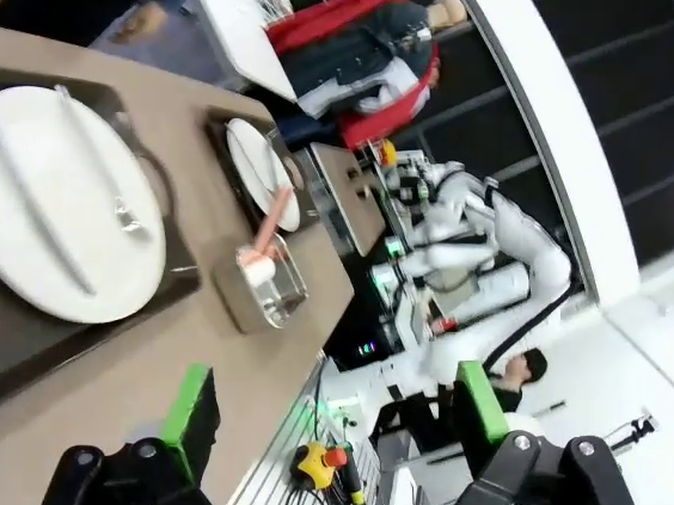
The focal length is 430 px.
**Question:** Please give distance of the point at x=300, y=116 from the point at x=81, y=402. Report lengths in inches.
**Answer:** 77.5 in

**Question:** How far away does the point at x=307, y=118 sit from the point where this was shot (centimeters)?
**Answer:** 210.8 cm

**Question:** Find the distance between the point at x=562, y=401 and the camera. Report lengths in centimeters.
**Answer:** 311.7 cm

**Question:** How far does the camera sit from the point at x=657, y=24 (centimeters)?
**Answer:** 338.9 cm

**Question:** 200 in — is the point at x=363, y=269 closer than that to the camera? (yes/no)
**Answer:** Yes

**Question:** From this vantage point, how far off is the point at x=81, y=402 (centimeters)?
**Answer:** 30.9 cm

